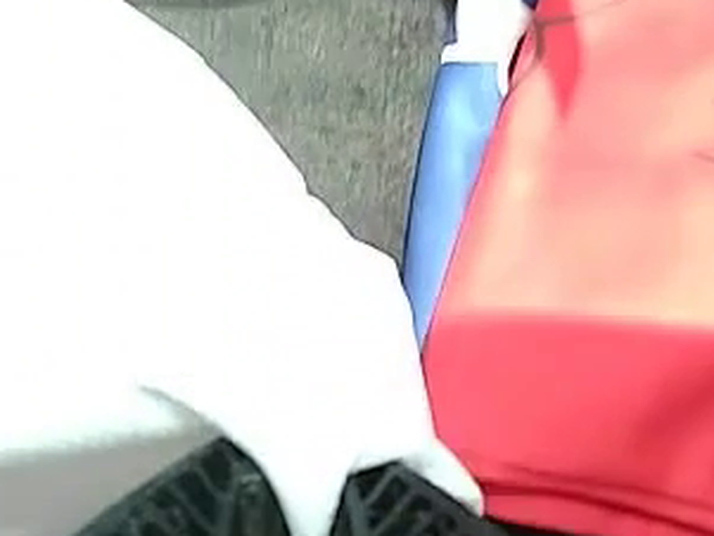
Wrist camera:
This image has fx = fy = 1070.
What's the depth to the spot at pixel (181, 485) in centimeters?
12.2

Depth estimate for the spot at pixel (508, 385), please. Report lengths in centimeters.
25.6

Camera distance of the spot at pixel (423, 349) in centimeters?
26.7

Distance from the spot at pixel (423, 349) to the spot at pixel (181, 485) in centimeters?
14.9

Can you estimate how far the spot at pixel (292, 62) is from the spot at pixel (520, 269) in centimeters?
9.4

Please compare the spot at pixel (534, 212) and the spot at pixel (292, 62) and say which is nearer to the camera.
spot at pixel (534, 212)

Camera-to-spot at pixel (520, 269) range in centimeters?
26.7

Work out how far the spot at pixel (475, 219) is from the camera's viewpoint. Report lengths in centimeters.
27.5

